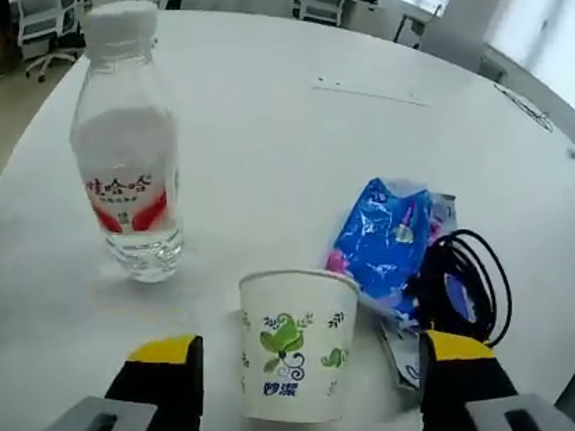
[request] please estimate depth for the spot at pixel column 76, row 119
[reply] roughly 10.0 cm
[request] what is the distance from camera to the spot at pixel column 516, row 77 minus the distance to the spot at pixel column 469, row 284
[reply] roughly 160.0 cm
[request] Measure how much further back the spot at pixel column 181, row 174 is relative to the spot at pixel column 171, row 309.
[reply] roughly 8.7 cm
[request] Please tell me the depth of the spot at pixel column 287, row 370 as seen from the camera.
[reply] roughly 12.7 cm
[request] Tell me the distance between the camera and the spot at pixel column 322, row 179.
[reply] roughly 31.0 cm
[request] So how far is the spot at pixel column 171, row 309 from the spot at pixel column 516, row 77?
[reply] roughly 299.2 cm
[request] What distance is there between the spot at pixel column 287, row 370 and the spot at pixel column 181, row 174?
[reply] roughly 21.1 cm
